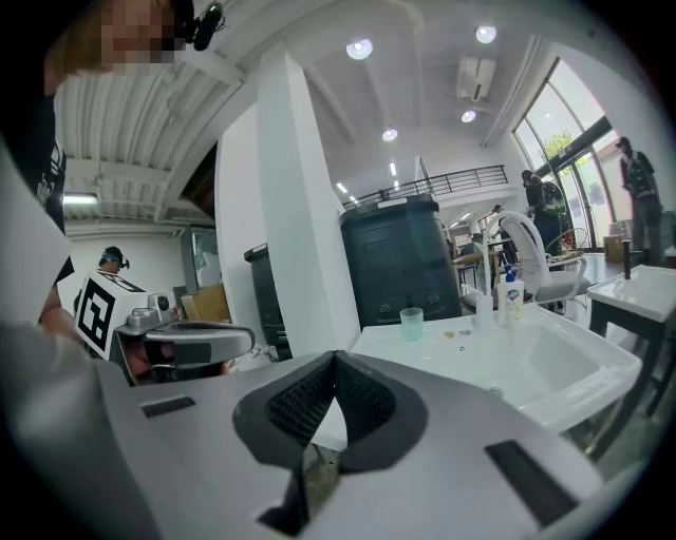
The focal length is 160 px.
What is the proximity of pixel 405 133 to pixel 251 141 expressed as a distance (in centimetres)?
531.7

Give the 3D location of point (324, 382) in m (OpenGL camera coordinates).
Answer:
(-0.008, -0.068, -0.087)

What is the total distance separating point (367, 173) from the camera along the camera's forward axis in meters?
5.477

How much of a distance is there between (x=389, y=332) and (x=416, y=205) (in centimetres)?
55.6

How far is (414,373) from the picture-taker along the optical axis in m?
0.066

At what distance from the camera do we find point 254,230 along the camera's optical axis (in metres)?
1.298

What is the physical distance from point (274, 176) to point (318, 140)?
0.353 meters

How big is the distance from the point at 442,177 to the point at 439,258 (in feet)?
20.604

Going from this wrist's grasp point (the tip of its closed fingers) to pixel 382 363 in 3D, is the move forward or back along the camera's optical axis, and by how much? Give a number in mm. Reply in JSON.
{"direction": "back", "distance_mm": 24}

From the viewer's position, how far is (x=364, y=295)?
28.84 inches

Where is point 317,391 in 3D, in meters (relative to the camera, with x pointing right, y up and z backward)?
(-0.012, -0.069, -0.079)

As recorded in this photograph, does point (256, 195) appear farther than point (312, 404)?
Yes

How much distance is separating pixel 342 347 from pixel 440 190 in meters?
6.506

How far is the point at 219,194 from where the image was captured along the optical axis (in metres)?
1.076

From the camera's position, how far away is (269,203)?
1.765 ft

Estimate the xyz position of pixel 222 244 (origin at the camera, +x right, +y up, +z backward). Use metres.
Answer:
(-0.909, 0.222, -1.084)

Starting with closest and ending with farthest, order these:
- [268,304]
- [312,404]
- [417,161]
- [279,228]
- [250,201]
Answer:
1. [312,404]
2. [279,228]
3. [268,304]
4. [250,201]
5. [417,161]

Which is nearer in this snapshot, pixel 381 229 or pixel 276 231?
pixel 276 231

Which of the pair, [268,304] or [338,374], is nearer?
[338,374]

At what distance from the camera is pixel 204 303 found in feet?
3.255

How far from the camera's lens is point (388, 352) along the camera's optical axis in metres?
0.461

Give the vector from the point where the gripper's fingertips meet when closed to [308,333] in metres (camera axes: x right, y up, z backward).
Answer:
(-0.093, -0.159, -0.418)

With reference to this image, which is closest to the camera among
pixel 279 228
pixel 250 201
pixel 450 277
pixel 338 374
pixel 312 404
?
pixel 312 404

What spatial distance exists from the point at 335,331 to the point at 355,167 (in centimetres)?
637.8

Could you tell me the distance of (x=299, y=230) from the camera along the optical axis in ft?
1.630

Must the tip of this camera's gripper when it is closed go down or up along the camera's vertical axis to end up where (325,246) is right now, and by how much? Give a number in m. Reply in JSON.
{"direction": "up", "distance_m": 0.141}

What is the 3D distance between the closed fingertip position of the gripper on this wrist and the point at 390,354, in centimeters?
43.0
